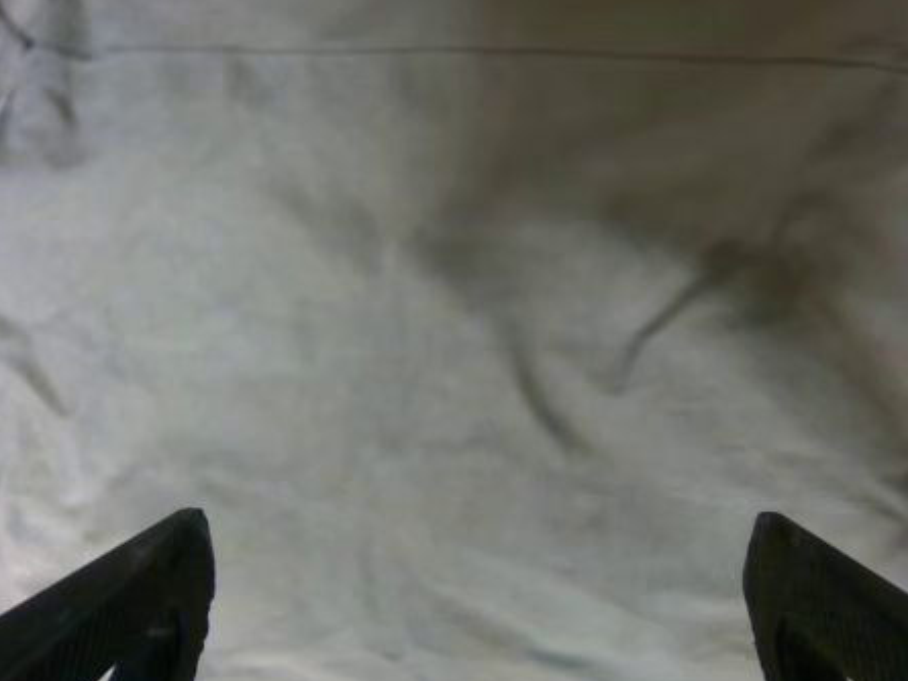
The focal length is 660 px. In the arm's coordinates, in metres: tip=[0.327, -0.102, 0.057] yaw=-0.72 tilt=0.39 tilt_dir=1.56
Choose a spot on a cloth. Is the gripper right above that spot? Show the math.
Cloth: at (490, 268)
Where the gripper would land: (552, 430)
Gap right in the image ~ -0.016 m
Gap up in the image ~ 0.039 m
Image right, in the arm's axes = (cos(yaw), sin(yaw)) = (cos(-0.72), sin(-0.72)) = (0.752, -0.659)
Image up, in the arm's axes = (-sin(yaw), cos(yaw)) = (0.659, 0.752)
Move = gap right * image right + gap up * image up = -0.016 * (0.752, -0.659) + 0.039 * (0.659, 0.752) = (0.014, 0.040) m
New position = tip + move = (0.327, -0.102) + (0.014, 0.040) = (0.341, -0.062) m
Length of the move = sqrt(0.014**2 + 0.040**2) = 0.042 m
Lined up (within 0.02 m)? 0.042 >= 0.02, so no
